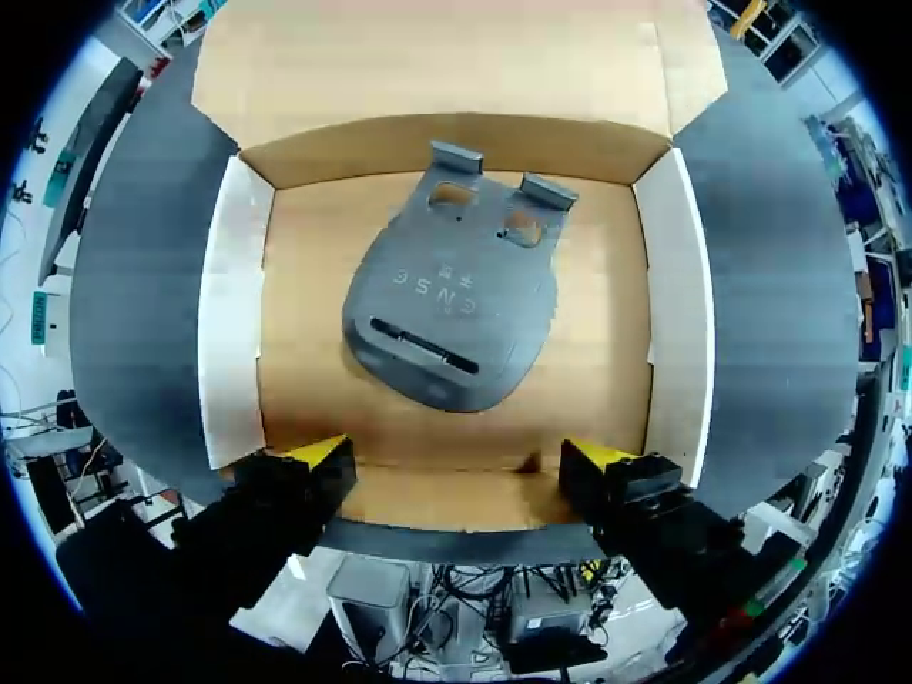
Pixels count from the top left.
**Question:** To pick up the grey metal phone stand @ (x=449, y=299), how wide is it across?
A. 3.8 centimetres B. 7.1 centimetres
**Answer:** B

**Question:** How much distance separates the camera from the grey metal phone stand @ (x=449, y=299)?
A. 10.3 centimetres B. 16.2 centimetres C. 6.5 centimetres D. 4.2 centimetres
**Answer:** A

